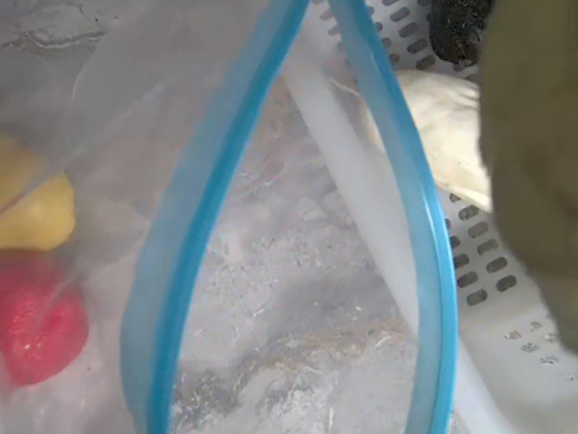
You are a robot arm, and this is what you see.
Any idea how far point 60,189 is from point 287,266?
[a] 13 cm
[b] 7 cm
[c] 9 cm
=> a
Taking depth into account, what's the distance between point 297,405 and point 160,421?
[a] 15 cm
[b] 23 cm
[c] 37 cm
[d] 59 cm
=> b
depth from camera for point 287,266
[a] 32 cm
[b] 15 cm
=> a
